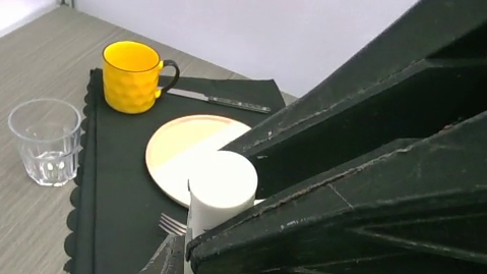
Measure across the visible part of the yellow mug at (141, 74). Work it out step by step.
Real size ≈ 11.1 cm
Edge pixels: (141, 43), (141, 112)
Size in pixels = 112 - 43 = 69 px
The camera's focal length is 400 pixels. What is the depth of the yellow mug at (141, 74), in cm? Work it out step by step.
Depth = focal length × real size / size in pixels = 400 × 11.1 / 69 = 64.3 cm
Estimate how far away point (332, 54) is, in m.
0.752
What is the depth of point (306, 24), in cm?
73.5
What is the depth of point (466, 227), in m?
0.076
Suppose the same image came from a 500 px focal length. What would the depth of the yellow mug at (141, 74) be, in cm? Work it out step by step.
Depth = focal length × real size / size in pixels = 500 × 11.1 / 69 = 80.4 cm
